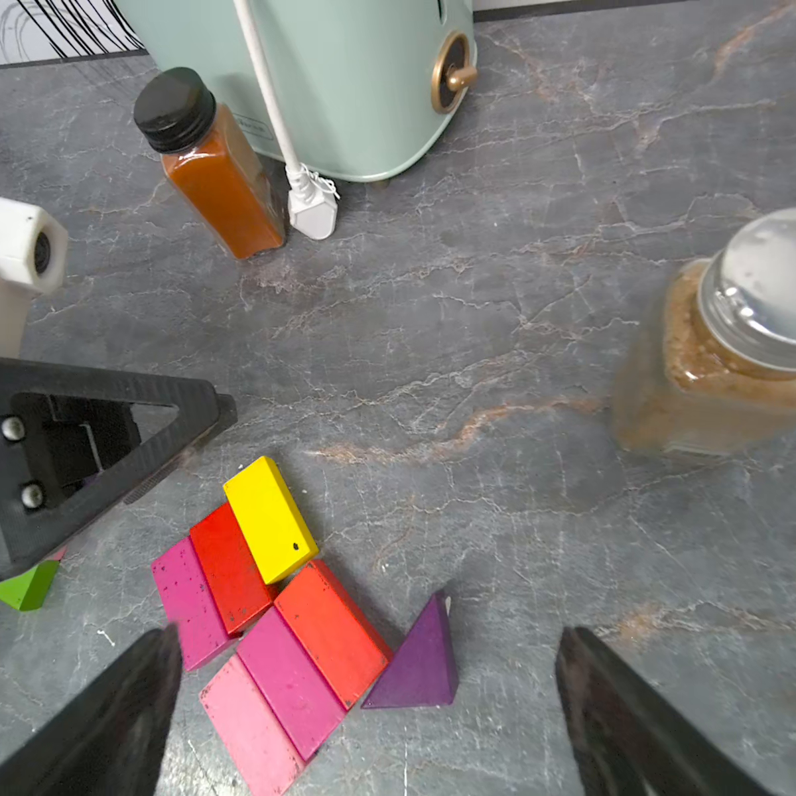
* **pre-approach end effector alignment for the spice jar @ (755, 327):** Right by 10.6 centimetres / up by 4.9 centimetres
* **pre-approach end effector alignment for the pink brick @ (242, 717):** Left by 6.4 centimetres / down by 14.6 centimetres
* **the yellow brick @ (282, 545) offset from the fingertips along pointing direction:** 12.2 centimetres
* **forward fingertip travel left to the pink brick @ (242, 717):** 7.0 centimetres
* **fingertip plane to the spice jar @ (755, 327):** 5.7 centimetres
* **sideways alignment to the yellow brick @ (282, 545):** Left by 4.9 centimetres
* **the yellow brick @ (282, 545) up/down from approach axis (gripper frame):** Down by 8.9 centimetres
